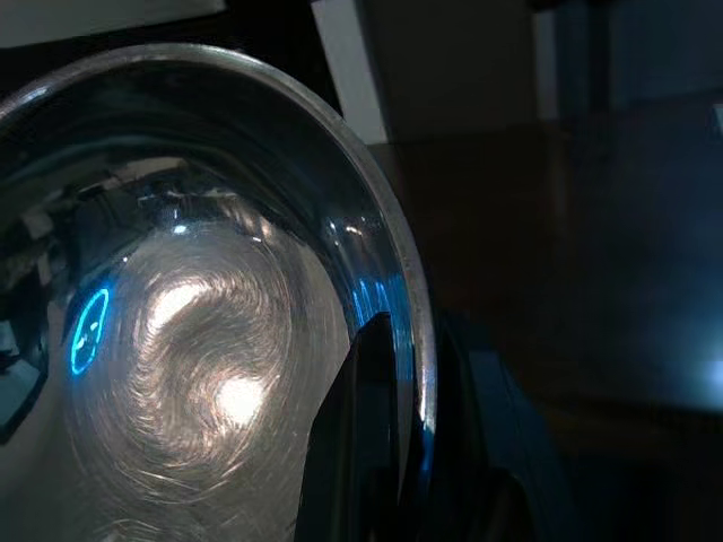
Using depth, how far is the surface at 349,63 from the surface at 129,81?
88.7cm.
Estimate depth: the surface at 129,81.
10.9cm.
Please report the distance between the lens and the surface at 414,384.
7.8cm.
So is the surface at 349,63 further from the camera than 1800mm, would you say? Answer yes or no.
No.
